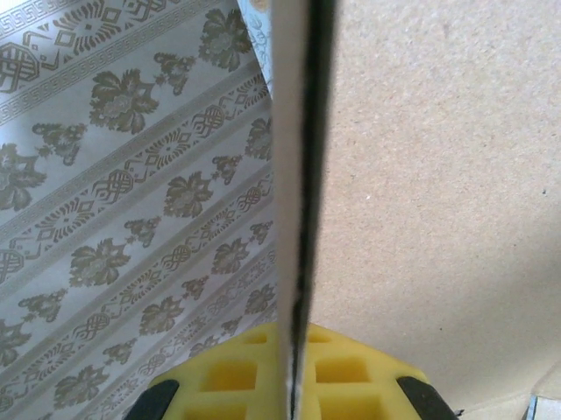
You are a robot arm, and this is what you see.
Query: Depth of the spot at pixel column 70, row 310 from the viewer, in cm?
Result: 41.1
Query: How far is the spot at pixel column 110, row 160 from me, looking through this camera, in cm?
Result: 36.9
Query: dist the spot at pixel column 68, row 312 to the spot at pixel column 214, row 122, in cm?
Result: 29.3
Query: I'm wondering how far the spot at pixel column 252, row 56 is from the spot at pixel column 110, row 160. I need it in cm.
Result: 20.8
Query: Compute the depth of the spot at pixel column 259, row 184 in camera coordinates. I need it in cm.
Result: 52.1
Query: The spot at pixel column 68, row 312 is how far from the camera, in cm?
Result: 41.1
